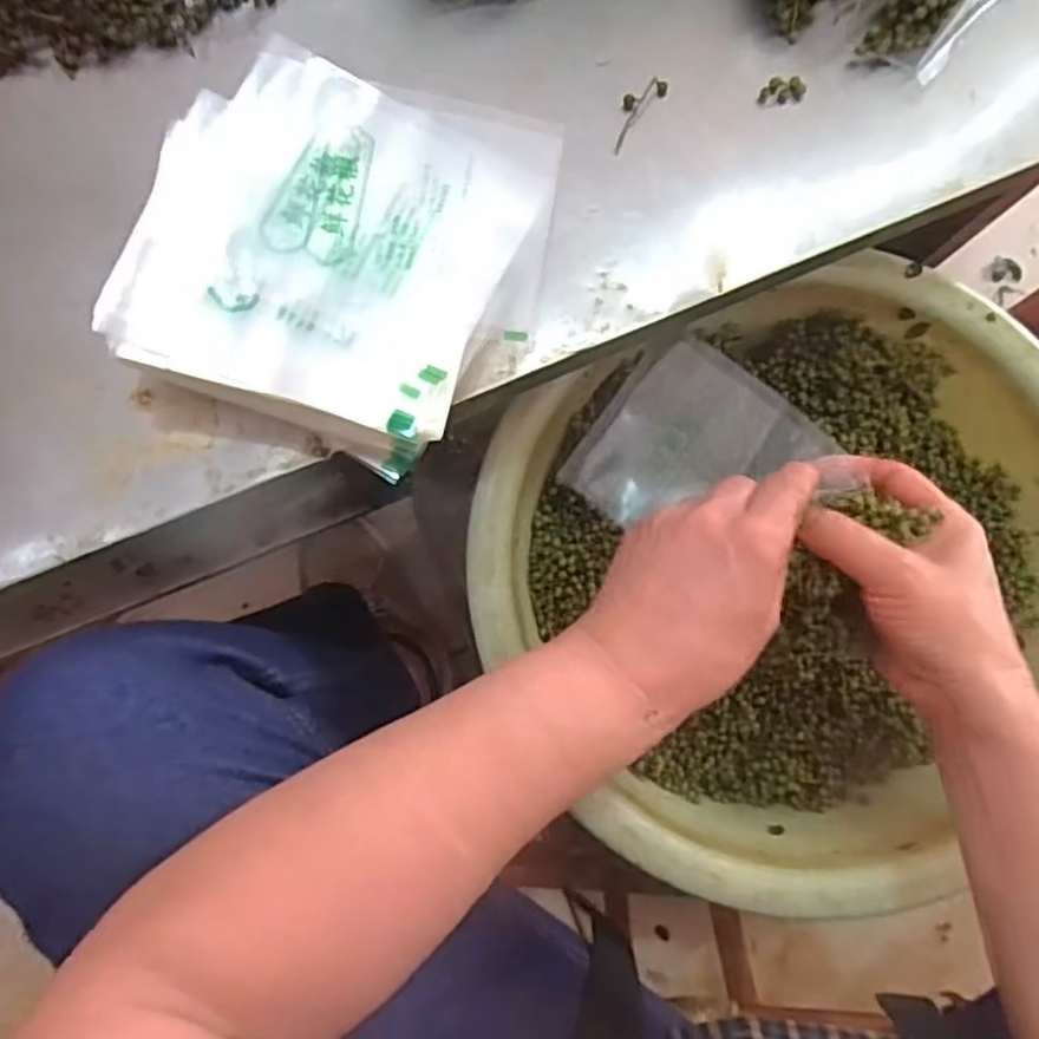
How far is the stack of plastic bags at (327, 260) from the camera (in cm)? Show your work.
Opposite edges: (157, 166), (531, 320)
True size ≈ 18.4 cm
Size in the image = √((531 - 157)² + (320 - 166)²) = 404 px
Focal length ≈ 790 px
Depth = focal length × true size / size in the image = 790 × 18.4 / 404 = 36.0 cm
